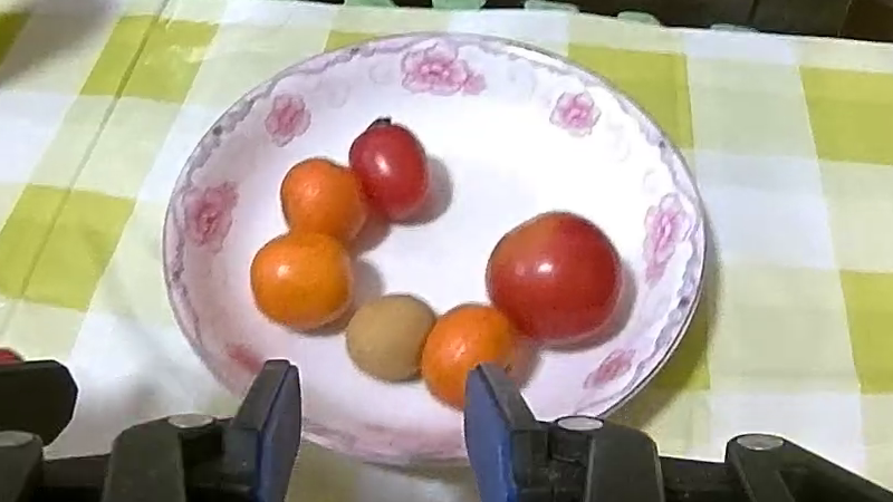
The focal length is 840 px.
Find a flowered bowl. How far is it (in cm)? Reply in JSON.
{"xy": [641, 131], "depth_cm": 30.1}
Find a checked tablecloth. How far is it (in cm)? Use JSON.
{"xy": [875, 220], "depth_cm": 30.0}
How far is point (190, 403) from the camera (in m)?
0.273
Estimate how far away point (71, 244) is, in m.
0.318
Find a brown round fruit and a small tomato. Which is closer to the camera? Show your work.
Brown round fruit: at (390, 334), depth ~ 25.4 cm
Small tomato: at (392, 172), depth ~ 29.8 cm
Compare the depths: 25.4 < 29.8
Closer to the camera: brown round fruit
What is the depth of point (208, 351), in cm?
24.7
